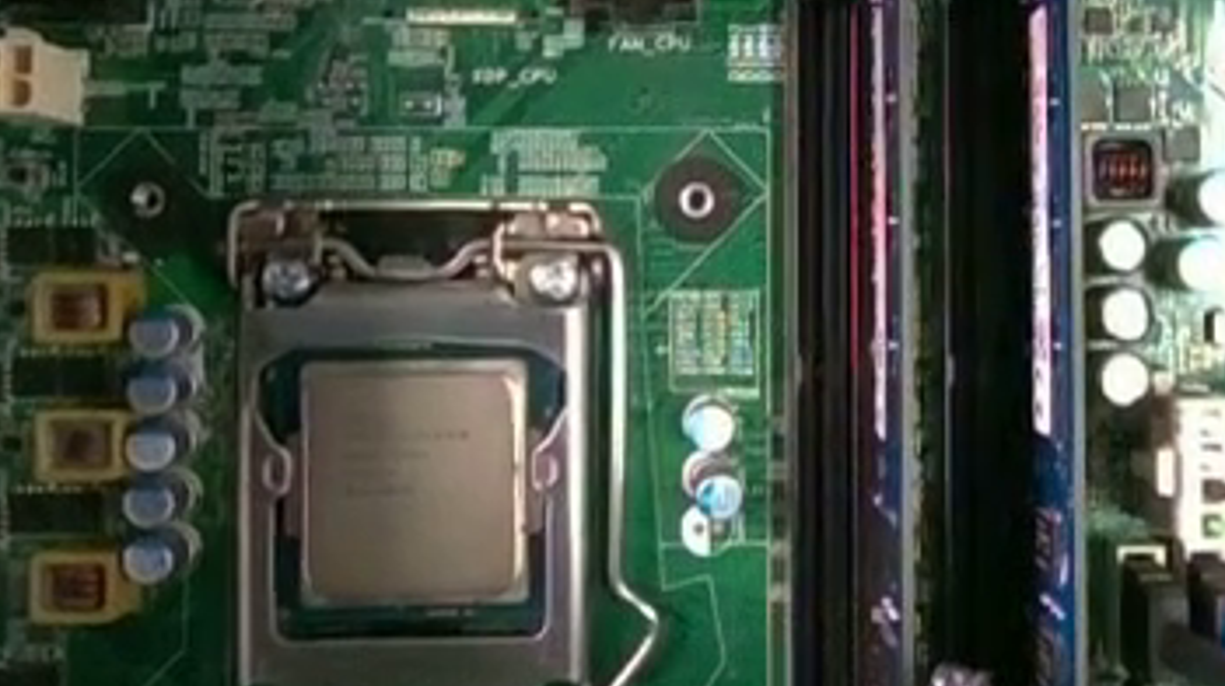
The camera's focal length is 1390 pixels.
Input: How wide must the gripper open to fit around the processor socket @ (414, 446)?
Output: 0.03 meters
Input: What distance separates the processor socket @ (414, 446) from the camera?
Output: 0.18 meters
